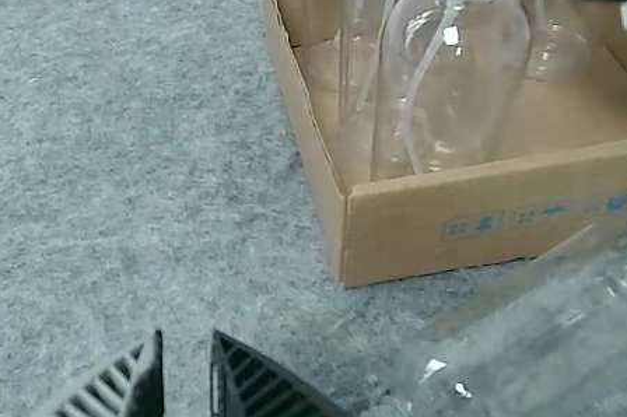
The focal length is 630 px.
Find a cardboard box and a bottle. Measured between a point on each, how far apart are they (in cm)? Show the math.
Cardboard box: at (589, 150), depth ≈ 19.7 cm
Bottle: at (455, 38), depth ≈ 19.4 cm
Difference across the image ≈ 5.5 cm
Depth difference = 19.7 - 19.4 = 0.3 cm
Straight-line distance = √(difference across the image² + depth difference²) = √(5.5² + 0.3²) = 5.5 cm
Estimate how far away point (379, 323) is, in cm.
23.2
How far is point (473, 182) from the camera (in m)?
0.199
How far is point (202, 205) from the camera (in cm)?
27.4
